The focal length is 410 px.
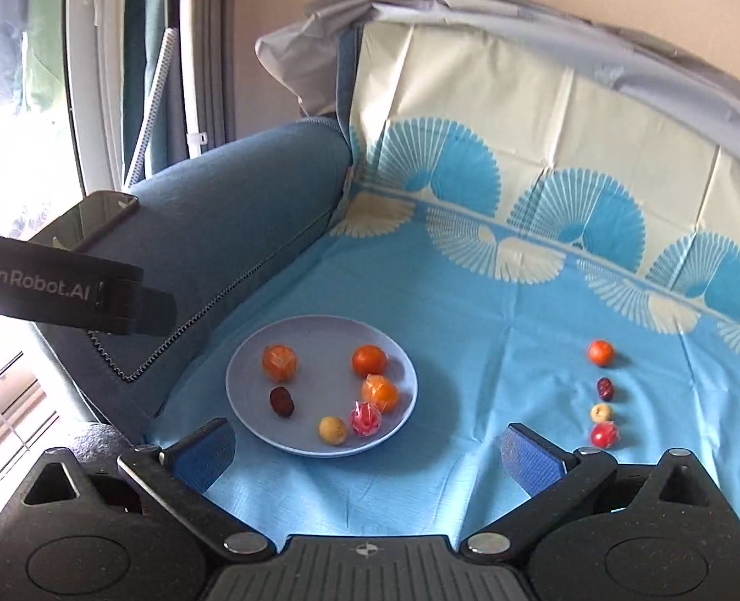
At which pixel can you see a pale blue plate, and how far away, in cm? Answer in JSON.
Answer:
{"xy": [246, 388], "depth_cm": 39.5}

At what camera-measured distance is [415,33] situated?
644 mm

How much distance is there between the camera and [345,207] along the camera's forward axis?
29.99 inches

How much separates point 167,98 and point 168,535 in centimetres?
100.7

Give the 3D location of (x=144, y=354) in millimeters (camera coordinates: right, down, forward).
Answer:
(-219, 50, 355)

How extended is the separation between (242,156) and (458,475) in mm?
506

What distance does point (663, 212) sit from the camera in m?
0.602

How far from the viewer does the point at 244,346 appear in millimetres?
429

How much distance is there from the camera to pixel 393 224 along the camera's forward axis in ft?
2.420

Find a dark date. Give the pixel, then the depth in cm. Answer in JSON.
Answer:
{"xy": [280, 400], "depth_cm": 38.2}

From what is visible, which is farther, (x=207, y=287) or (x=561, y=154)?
(x=561, y=154)

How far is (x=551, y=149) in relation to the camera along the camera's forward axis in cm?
64.2

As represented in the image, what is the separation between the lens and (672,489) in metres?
0.069

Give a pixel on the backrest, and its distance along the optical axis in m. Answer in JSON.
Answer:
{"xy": [537, 141], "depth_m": 0.646}

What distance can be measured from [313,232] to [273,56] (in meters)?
0.389

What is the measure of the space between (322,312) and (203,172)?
0.245 metres

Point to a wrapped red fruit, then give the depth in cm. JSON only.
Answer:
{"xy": [367, 418], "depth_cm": 36.6}

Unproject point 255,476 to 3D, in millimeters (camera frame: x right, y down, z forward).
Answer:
(-102, 155, 333)

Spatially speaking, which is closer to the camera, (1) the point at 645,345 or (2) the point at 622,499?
(2) the point at 622,499

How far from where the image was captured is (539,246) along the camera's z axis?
70.4cm

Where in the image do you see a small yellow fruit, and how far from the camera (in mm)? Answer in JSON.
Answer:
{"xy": [332, 430], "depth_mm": 357}

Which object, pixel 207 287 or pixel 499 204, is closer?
pixel 207 287
